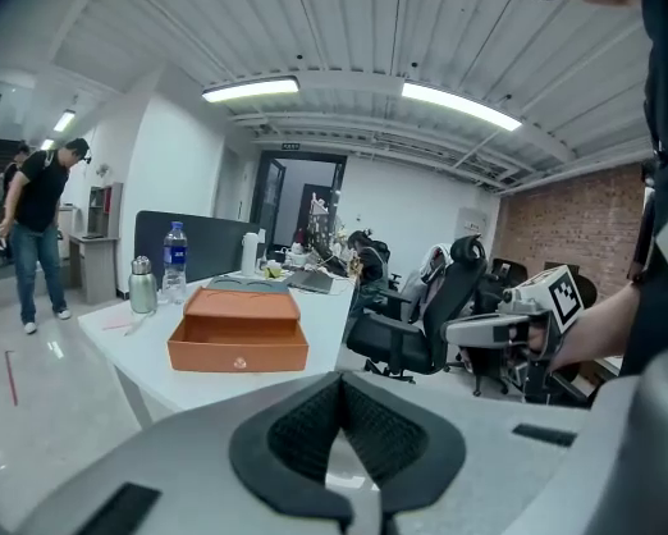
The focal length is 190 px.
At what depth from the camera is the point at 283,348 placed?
0.306m

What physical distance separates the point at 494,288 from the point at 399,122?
2512 millimetres

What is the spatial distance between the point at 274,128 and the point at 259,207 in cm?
161.2

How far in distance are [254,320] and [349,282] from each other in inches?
34.81

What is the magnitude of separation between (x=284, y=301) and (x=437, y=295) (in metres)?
1.060

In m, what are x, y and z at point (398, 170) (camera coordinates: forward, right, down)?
(3.484, 1.243, -1.910)

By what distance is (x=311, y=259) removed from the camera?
1565 millimetres

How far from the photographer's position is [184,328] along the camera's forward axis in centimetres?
31.3

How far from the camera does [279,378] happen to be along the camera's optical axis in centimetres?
29.8

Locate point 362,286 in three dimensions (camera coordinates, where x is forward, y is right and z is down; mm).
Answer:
(1811, 274, 176)

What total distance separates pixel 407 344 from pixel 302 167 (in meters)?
4.074

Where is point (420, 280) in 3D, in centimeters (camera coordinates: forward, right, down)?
(163.8, 77.7, 11.4)

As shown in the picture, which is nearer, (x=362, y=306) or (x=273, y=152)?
(x=362, y=306)

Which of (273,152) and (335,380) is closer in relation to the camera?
(335,380)

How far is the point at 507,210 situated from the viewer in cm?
297.5

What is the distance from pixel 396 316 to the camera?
4.716 feet

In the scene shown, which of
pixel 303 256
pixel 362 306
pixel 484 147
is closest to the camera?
pixel 303 256

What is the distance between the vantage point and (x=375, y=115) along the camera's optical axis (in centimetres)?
241.8

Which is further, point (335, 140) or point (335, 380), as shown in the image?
point (335, 140)

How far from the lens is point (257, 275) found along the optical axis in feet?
3.070

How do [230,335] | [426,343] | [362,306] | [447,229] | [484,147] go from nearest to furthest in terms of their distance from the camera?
[230,335], [426,343], [362,306], [484,147], [447,229]

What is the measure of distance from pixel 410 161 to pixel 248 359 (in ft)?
13.629

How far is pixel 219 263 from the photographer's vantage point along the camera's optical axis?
75.3 cm
